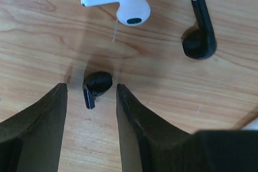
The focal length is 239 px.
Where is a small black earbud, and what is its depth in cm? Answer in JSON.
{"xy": [96, 86], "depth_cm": 14.3}
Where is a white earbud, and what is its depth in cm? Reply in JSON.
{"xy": [122, 5], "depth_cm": 11.1}
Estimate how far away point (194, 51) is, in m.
0.122
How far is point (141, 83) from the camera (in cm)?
14.8
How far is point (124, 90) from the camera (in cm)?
13.1
